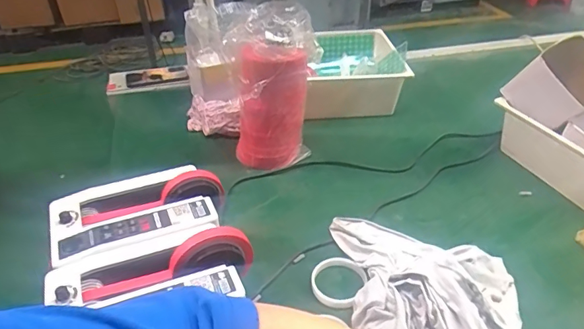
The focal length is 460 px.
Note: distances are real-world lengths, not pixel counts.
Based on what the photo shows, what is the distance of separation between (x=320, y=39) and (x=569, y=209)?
2.318 feet

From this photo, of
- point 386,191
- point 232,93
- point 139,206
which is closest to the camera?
point 139,206

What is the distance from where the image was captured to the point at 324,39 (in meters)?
1.215

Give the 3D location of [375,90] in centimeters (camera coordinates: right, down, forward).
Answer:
(19.6, -17.4, 106.7)

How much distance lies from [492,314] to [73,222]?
579 millimetres

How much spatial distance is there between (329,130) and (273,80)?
294 millimetres

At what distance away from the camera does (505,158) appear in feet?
3.108

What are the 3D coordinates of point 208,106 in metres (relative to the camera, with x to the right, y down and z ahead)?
(-0.189, -0.131, 1.031)

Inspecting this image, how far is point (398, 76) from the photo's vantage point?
3.427 ft

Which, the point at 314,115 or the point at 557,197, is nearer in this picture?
the point at 557,197

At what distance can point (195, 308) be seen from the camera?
27.6 cm

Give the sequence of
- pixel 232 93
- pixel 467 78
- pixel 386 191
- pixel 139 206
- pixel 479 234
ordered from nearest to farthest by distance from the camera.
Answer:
pixel 139 206, pixel 479 234, pixel 386 191, pixel 232 93, pixel 467 78

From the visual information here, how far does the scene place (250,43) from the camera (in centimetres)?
83.5

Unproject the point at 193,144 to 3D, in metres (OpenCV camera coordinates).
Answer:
(-0.233, -0.048, 1.075)

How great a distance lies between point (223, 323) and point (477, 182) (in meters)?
0.746

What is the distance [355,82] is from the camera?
1055mm

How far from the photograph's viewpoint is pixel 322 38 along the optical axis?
3.972 ft

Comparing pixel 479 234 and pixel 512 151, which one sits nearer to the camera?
pixel 479 234

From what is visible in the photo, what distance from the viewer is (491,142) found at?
0.984 meters

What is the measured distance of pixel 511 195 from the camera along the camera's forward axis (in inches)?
33.83

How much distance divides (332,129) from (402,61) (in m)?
0.230

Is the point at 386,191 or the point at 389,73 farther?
the point at 389,73

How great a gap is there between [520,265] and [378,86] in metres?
0.507
